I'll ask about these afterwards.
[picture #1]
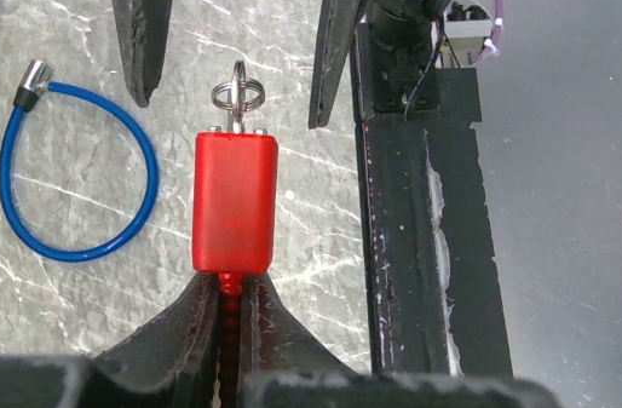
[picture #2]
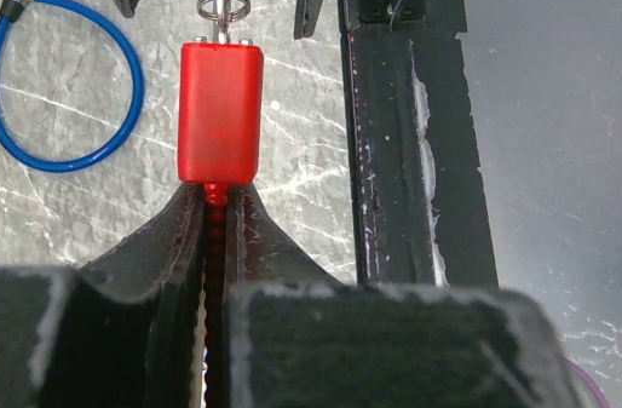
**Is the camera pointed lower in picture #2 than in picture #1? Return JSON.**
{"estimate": "yes"}

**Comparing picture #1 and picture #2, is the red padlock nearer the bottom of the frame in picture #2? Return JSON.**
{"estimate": "no"}

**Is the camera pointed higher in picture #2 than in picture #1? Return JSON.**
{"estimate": "no"}

